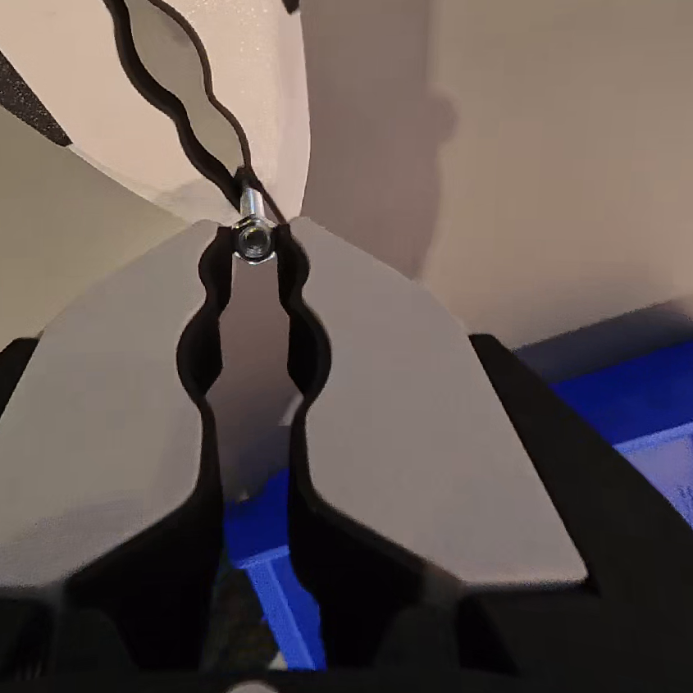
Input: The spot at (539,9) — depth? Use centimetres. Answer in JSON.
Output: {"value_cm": 33.2}
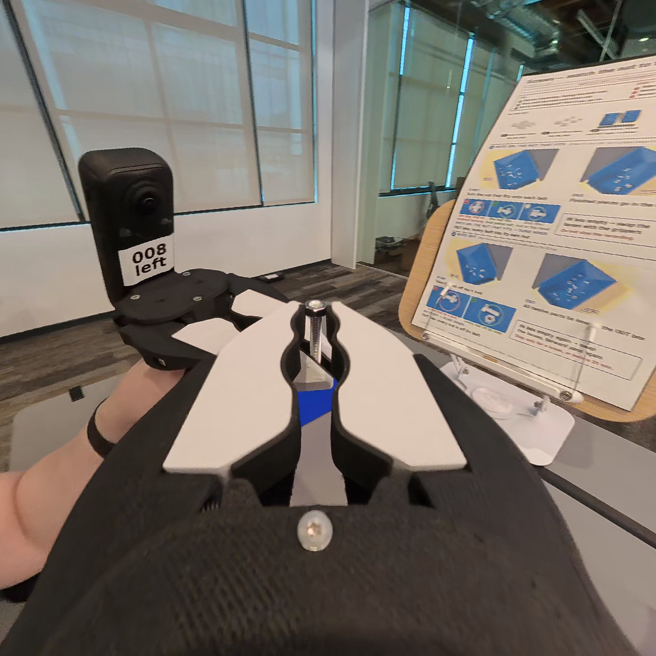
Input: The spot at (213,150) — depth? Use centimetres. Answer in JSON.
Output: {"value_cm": 262.2}
